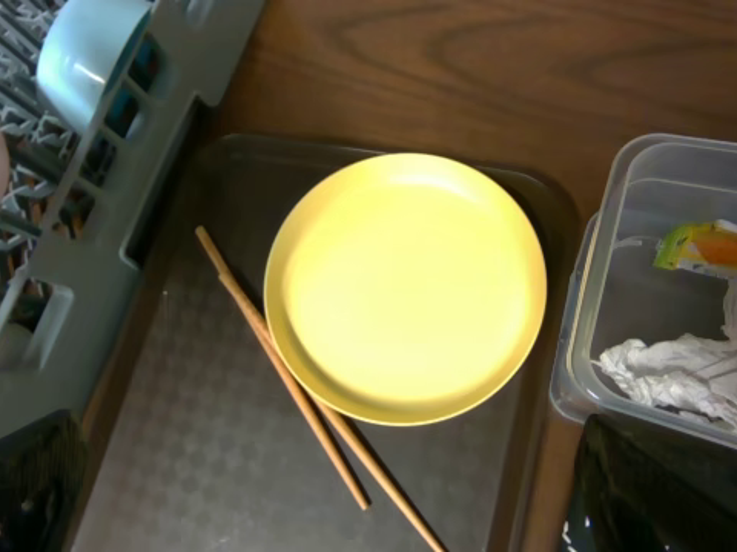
Q1. how far forward must the claw go to be level with the plate at x=406, y=281
A1. About 24.3 centimetres.

Q2. Sideways, where's the plate at x=406, y=281 compared to the fingertips?
A2. Right 5.6 centimetres.

